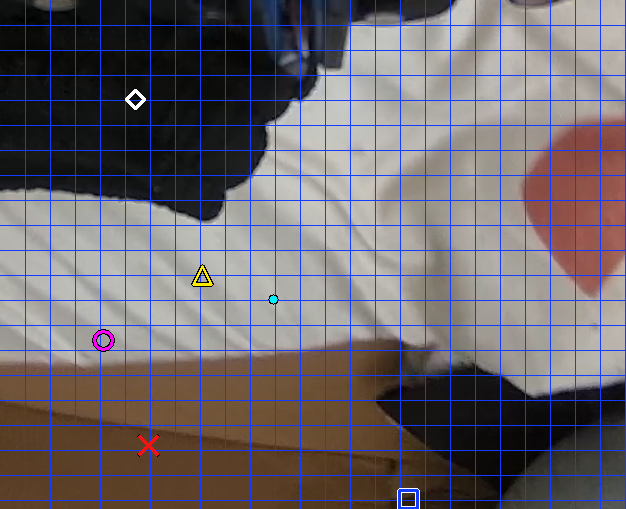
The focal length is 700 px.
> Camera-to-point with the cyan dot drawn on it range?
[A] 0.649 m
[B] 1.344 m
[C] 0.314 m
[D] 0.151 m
[C]
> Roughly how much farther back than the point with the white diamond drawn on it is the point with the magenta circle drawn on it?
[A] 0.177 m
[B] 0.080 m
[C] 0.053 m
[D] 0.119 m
[A]
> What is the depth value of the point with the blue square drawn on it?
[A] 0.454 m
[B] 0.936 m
[A]
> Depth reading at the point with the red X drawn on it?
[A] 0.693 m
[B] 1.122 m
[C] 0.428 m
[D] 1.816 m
[C]
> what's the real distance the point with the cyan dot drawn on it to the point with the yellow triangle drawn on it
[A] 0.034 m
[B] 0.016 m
[A]
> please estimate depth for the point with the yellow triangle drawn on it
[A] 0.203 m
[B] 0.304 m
[B]
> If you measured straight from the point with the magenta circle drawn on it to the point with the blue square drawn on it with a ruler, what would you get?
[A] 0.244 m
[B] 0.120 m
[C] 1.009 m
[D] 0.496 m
[A]
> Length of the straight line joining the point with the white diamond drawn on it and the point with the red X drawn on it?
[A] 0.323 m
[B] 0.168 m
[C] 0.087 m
[A]
